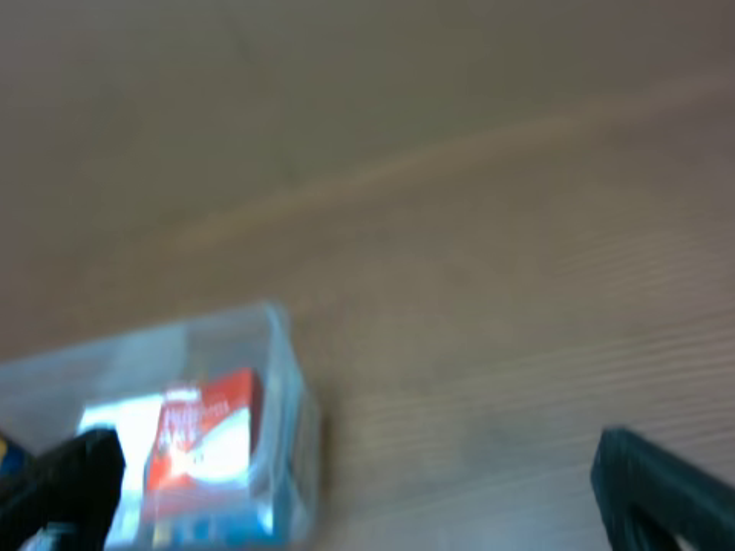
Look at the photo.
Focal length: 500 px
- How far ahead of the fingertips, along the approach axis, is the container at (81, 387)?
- 9.9 inches more.
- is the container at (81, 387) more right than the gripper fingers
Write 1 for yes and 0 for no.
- 0
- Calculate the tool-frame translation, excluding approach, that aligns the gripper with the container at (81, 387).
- The gripper should go 8.6 inches to the left and 7.1 inches down.
